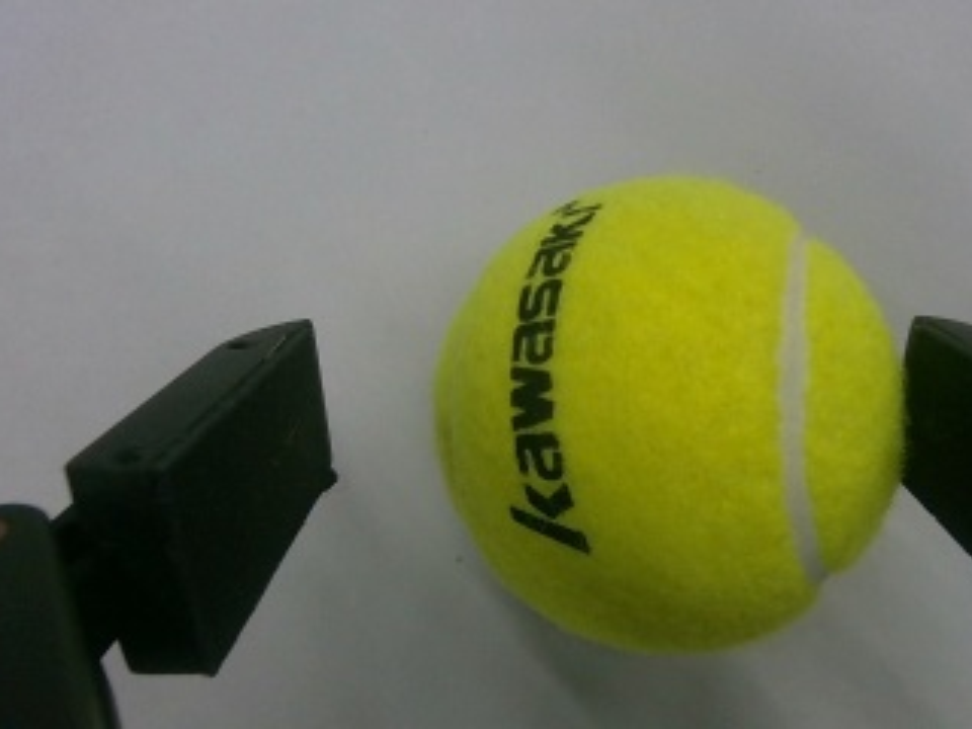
From this photo, how wide is the yellow tennis ball?
A: 5.3 centimeters
B: 3.3 centimeters
C: 8.4 centimeters
=> A
Find the depth of the yellow tennis ball.
A: 4.4 centimeters
B: 6.9 centimeters
C: 2.8 centimeters
=> B
